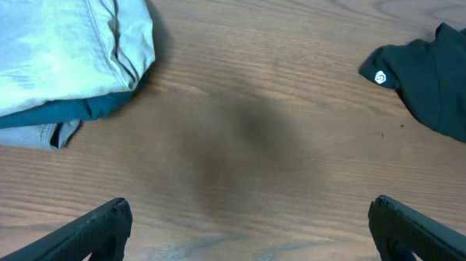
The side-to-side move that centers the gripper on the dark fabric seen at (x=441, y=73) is 11 inches to the right.
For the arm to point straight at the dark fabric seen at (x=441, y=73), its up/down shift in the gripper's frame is 1 inch down.
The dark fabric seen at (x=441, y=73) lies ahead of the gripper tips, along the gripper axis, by 11 inches.
